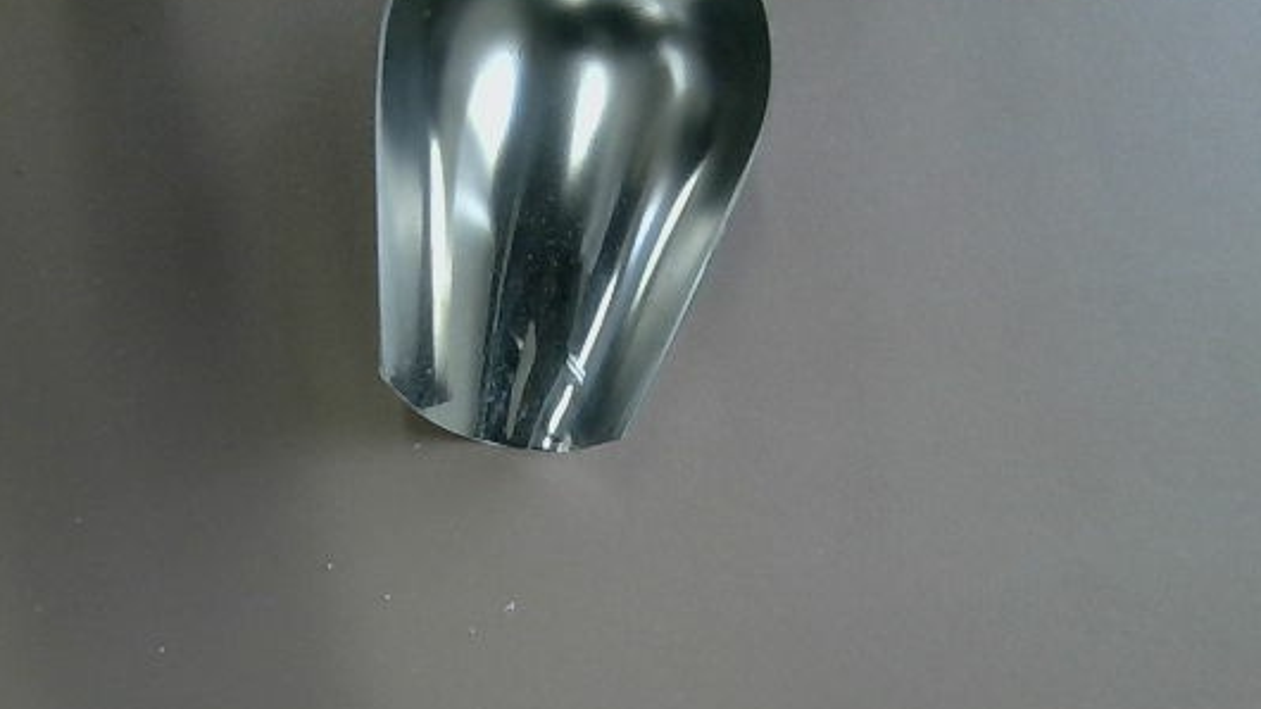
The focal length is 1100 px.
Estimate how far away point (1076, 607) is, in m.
0.333
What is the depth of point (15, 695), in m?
0.320
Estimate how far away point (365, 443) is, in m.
0.318
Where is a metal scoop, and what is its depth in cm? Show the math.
Location: (574, 86)
Opposite edges: (379, 189), (736, 189)
Size in pixels = 736 − 379 = 357 px
Actual size ≈ 9.1 cm
Depth = focal length × actual size ÷ size in pixels = 1100 × 9.1 ÷ 357 = 28.0 cm
